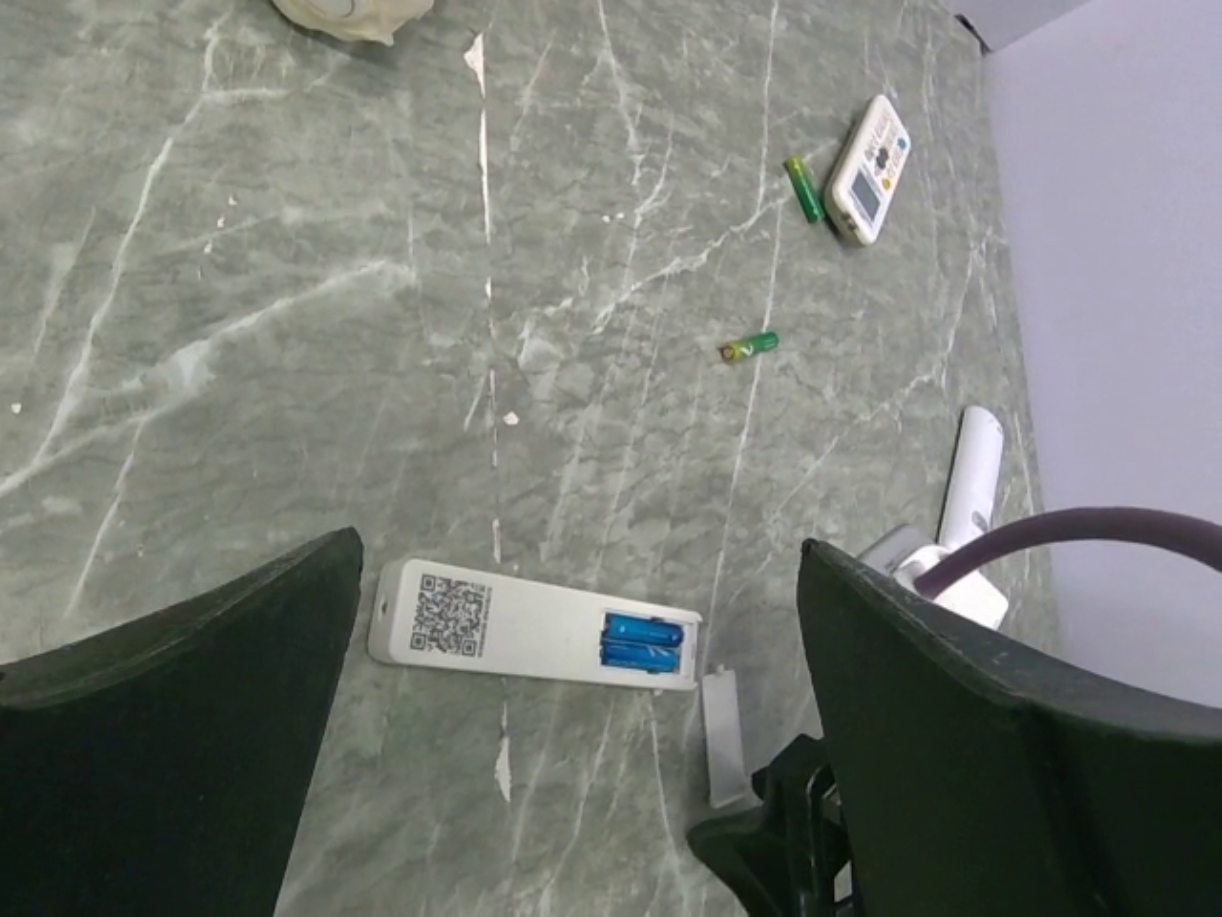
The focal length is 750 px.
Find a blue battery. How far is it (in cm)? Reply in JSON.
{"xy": [625, 629], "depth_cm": 31.3}
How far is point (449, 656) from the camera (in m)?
0.26
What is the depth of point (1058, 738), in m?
0.07
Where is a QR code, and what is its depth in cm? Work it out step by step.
Pixel: (451, 606)
Endpoints: (445, 652), (456, 580)
Apparent span = √((456 - 445)² + (652 - 580)²) = 73 px
Actual span ≈ 2.5 cm
Depth = focal length · actual span / apparent span = 750 · 2.5 / 73 = 25.7 cm
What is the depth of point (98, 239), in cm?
22.5
